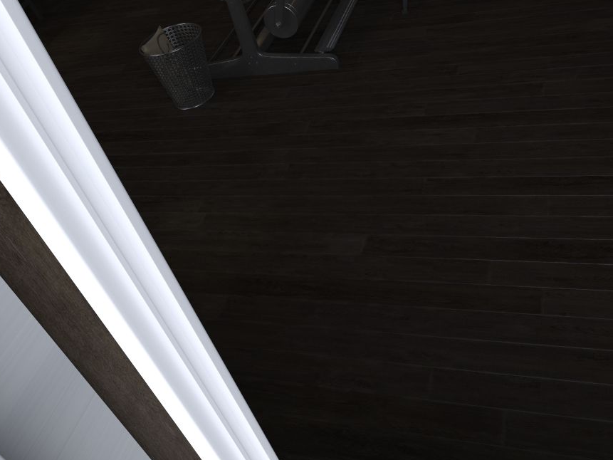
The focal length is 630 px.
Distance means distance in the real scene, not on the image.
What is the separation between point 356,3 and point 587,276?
258 cm

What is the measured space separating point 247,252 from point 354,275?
0.47 m

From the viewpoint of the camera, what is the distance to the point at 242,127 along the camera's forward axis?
10.4 feet

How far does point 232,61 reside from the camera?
139 inches

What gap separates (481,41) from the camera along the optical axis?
3.20m

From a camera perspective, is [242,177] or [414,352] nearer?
[414,352]

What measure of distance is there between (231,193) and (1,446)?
2.19 m

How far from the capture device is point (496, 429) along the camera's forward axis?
1730mm

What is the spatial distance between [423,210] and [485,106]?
2.31ft

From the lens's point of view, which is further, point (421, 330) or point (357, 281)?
point (357, 281)

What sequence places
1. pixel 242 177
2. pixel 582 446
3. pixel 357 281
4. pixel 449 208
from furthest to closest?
pixel 242 177 > pixel 449 208 > pixel 357 281 > pixel 582 446

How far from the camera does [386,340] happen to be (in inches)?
79.8

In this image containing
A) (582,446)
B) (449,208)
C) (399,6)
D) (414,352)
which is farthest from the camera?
(399,6)

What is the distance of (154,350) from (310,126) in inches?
111

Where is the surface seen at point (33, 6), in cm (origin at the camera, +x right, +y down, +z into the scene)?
(-231, -188, 523)

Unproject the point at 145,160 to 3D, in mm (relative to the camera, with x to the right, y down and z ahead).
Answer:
(-818, -353, 3194)

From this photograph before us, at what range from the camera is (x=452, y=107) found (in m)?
2.85

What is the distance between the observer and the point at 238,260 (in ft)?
8.12

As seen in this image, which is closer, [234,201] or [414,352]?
[414,352]

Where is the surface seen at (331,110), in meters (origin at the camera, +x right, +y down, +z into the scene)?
(0.12, -0.59, 3.09)

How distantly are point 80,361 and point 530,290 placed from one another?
5.14 ft

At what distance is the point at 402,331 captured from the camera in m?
2.03

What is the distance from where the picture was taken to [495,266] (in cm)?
213
